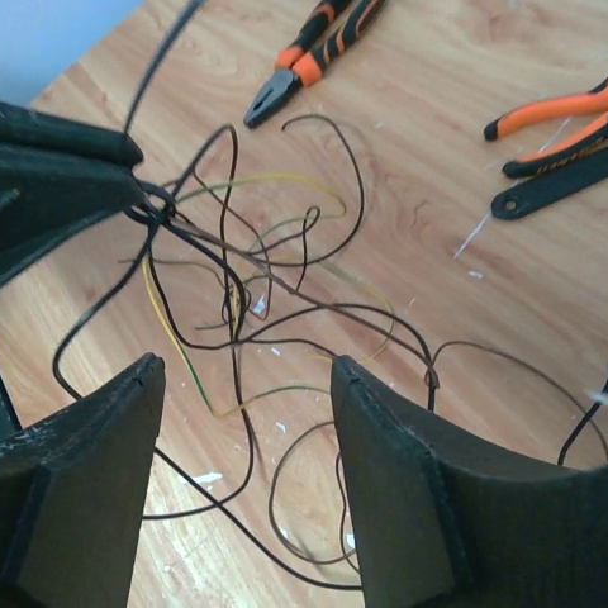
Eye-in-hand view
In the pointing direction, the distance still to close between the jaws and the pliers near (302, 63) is 393 millimetres.
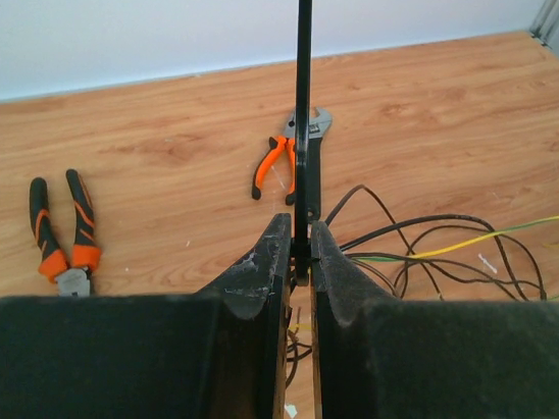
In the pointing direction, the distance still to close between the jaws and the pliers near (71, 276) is 82 millimetres.
